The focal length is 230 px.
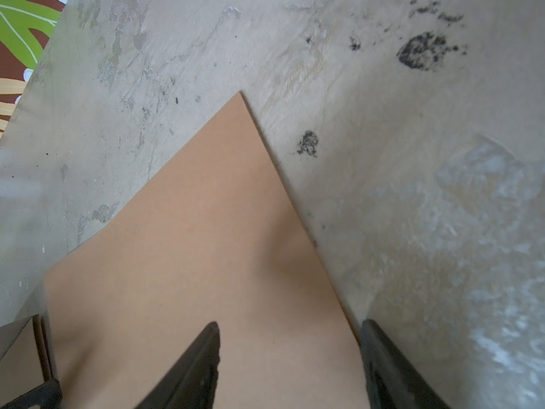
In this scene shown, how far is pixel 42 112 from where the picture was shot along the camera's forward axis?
305 mm

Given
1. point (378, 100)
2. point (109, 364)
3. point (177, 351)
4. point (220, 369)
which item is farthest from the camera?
point (109, 364)

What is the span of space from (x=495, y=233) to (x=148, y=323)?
204 millimetres

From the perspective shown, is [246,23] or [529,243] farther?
[246,23]

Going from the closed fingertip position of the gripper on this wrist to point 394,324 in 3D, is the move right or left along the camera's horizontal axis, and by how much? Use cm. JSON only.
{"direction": "right", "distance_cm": 4.2}

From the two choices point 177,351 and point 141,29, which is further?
point 141,29

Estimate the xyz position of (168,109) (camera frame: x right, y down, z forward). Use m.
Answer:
(-0.076, -0.065, 0.175)

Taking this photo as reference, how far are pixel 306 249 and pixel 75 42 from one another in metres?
0.338

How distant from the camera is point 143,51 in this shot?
0.197 metres

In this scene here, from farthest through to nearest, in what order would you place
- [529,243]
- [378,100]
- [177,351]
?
[177,351] → [378,100] → [529,243]

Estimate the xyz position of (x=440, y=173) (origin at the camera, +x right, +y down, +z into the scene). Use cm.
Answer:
(6.6, -1.1, 8.5)

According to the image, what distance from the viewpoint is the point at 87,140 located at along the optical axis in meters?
0.238

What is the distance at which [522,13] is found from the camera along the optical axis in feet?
0.247

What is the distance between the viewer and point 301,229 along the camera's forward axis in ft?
0.373

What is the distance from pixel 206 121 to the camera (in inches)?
6.04

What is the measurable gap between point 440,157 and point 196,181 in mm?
135

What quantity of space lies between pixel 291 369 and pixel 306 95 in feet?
0.418

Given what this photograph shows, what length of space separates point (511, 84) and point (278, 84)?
0.099 meters

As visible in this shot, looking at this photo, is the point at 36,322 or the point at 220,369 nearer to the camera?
the point at 220,369

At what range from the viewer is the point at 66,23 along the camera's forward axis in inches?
11.27

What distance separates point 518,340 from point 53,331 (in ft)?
1.139

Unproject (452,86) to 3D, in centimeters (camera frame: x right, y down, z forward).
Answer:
(7.1, -4.3, 8.5)

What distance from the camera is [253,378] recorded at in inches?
4.78

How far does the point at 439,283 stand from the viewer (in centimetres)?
8.3

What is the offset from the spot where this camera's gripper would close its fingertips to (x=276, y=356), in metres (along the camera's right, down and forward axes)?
(-0.006, 0.021, 0.021)

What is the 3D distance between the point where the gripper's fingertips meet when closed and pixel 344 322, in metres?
0.025

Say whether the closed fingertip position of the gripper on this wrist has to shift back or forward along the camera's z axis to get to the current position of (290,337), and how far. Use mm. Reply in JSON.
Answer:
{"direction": "forward", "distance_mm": 17}
